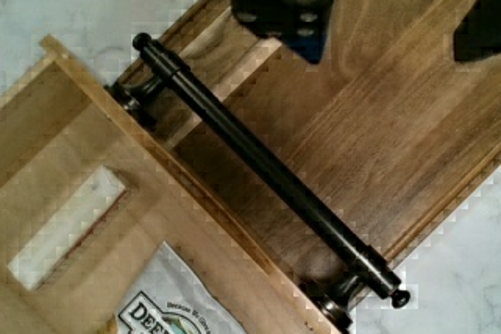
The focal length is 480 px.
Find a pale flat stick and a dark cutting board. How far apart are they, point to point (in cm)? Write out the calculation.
Pale flat stick: pixel (66, 227), depth ≈ 39.4 cm
Dark cutting board: pixel (425, 130), depth ≈ 44.5 cm
Gap in the image plane ≈ 31.8 cm
Depth gap = 44.5 − 39.4 = 5.1 cm
Distance = √(gap in the image plane² + depth gap²) = √(31.8² + 5.1²) = 32.2 cm
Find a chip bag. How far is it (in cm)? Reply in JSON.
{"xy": [183, 328], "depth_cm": 38.6}
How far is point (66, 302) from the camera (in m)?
0.418
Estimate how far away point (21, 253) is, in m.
0.391
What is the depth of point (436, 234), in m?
0.444
